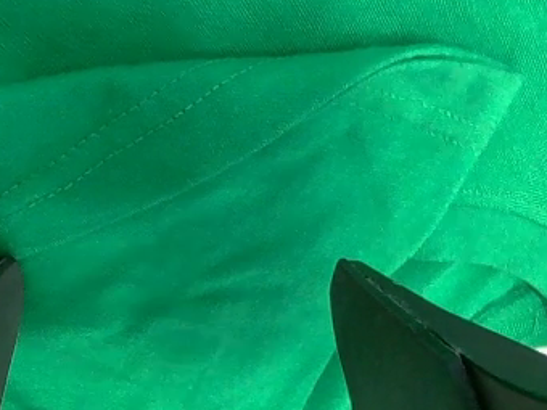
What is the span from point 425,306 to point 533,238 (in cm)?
10.9

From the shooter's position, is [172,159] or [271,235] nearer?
[172,159]

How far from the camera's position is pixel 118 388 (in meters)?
0.176

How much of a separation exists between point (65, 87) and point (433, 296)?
13.6cm

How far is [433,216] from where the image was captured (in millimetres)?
185

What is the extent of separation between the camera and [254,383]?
0.648ft

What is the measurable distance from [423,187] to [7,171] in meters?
0.108

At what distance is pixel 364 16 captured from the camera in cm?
14.7

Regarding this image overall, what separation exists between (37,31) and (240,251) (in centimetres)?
7.8

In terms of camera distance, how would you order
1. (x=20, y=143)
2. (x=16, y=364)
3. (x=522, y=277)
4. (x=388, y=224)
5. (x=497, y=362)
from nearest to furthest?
1. (x=497, y=362)
2. (x=20, y=143)
3. (x=16, y=364)
4. (x=388, y=224)
5. (x=522, y=277)

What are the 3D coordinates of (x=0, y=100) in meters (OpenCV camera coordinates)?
(-0.055, -0.021, 0.121)

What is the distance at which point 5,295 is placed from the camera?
129 millimetres

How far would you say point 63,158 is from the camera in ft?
0.438

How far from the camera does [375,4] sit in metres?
0.146

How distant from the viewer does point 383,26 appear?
151 mm

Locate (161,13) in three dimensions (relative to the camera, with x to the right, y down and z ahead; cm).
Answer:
(-2.3, -3.9, 12.6)

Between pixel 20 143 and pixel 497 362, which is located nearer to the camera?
pixel 497 362

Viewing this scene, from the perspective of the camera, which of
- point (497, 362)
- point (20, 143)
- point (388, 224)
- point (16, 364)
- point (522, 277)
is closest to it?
point (497, 362)

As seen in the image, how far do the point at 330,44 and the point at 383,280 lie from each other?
5.5cm

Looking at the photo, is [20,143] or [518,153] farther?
[518,153]

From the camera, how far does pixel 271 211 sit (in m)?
0.165

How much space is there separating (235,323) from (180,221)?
0.042 m

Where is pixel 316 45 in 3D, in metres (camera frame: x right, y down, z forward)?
(0.009, -0.036, 0.146)
